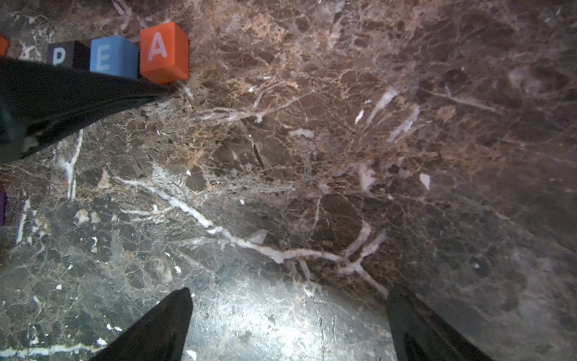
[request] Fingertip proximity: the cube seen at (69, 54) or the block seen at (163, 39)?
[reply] The block
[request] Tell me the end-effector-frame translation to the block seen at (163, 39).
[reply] 8.6 cm to the left, 11.0 cm up, 10.3 cm forward
